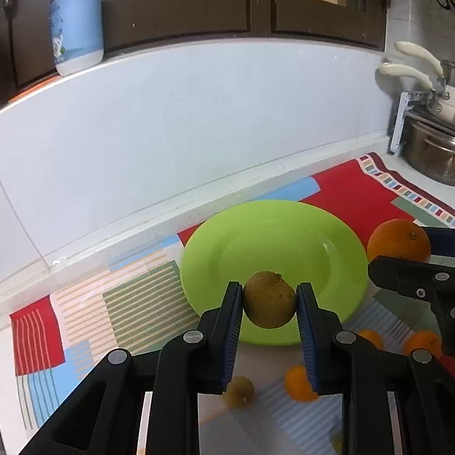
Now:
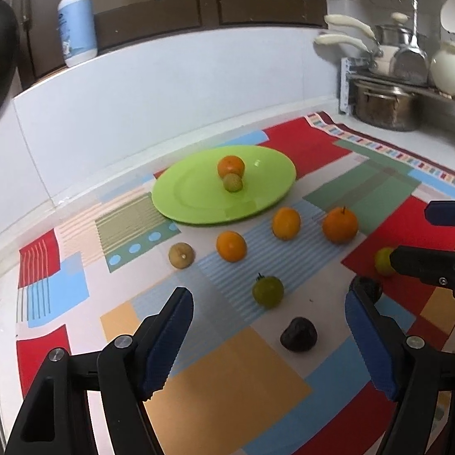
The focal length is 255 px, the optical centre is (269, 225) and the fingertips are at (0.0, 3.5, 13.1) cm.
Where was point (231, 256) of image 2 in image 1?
[301, 397]
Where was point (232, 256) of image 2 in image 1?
[302, 397]
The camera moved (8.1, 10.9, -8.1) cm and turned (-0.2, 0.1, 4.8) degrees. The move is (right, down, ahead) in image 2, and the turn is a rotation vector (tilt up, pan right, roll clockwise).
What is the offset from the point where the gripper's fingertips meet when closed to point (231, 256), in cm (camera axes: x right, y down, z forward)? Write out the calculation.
Match in image 1: (301, 397)
Lens distortion: too large to triangulate
Depth by eye ≈ 25.5 cm
Right of the camera = (x − centre x) × depth ÷ focal length = (231 − 269) × 25.5 ÷ 255 = -3.8 cm
Down from the camera = (y − centre y) × depth ÷ focal length = (256 − 225) × 25.5 ÷ 255 = 3.1 cm
From the fingertips = (right, down, depth) − fingertips = (-3.8, 3.1, 25.5) − (0.0, 3.5, 13.1) = (-3.8, -0.4, 12.4) cm
Between the fingers? no
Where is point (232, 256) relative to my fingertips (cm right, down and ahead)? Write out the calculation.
Match in image 1: (302, 397)
Lens distortion: too large to triangulate
Depth by eye ≈ 25.5 cm
Right of the camera = (x − centre x) × depth ÷ focal length = (232 − 269) × 25.5 ÷ 255 = -3.7 cm
Down from the camera = (y − centre y) × depth ÷ focal length = (256 − 225) × 25.5 ÷ 255 = 3.1 cm
From the fingertips = (right, down, depth) − fingertips = (-3.7, 3.1, 25.5) − (0.0, 3.5, 13.1) = (-3.7, -0.4, 12.4) cm
Between the fingers? no
